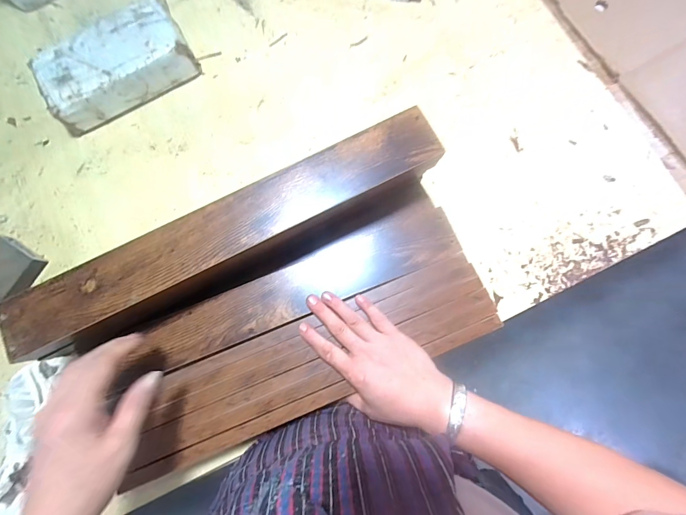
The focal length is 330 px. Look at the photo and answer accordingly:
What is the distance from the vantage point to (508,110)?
0.499 m

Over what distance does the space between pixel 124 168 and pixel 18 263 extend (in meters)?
0.189

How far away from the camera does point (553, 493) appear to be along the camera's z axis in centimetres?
28.7

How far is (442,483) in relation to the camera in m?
0.216

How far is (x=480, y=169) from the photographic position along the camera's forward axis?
48.2cm

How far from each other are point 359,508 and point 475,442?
15.6 centimetres

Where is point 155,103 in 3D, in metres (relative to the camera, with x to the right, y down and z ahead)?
(-0.291, -0.239, 0.499)

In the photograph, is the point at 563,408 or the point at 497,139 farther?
the point at 563,408

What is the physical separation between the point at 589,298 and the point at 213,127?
146.0 centimetres

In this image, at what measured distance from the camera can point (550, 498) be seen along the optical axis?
286mm

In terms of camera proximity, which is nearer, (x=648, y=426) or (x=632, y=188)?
(x=632, y=188)

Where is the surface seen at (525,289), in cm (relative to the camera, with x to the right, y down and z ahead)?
(24.4, 4.3, 45.4)

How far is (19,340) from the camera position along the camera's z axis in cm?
30.5

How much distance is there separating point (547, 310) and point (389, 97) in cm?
119.8

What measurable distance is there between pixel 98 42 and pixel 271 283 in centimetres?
41.4

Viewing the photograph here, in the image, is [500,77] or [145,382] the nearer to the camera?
[145,382]

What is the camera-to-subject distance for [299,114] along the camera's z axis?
49.6cm

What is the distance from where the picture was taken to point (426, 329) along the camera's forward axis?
0.387 m

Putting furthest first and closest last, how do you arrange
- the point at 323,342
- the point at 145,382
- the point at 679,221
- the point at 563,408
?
the point at 563,408, the point at 679,221, the point at 323,342, the point at 145,382

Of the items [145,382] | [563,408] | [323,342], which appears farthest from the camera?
[563,408]

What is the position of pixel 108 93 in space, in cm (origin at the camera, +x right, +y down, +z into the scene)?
(-32.6, -22.8, 44.5)

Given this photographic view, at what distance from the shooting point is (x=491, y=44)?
517 millimetres

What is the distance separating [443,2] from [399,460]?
636 mm
